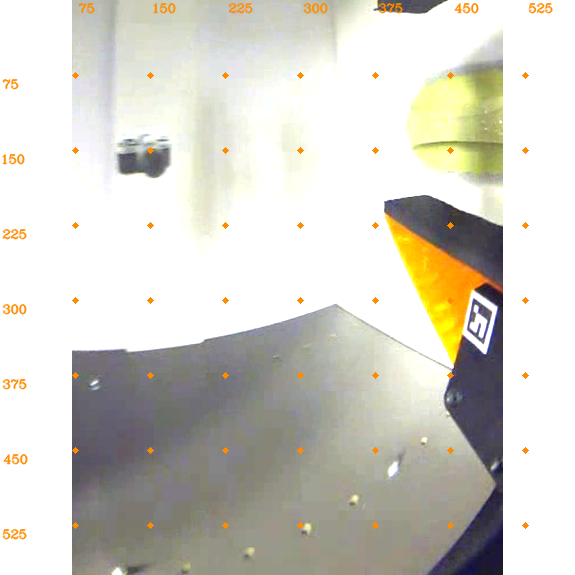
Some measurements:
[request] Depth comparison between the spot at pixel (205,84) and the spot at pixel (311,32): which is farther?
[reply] the spot at pixel (311,32)
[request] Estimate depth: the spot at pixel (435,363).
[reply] 29.1 cm
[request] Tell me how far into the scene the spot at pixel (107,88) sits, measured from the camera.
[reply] 21.0 cm
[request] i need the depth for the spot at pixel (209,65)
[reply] 24.6 cm
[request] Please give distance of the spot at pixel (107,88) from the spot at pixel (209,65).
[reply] 9.5 cm
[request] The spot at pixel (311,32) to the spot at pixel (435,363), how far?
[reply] 32.4 cm
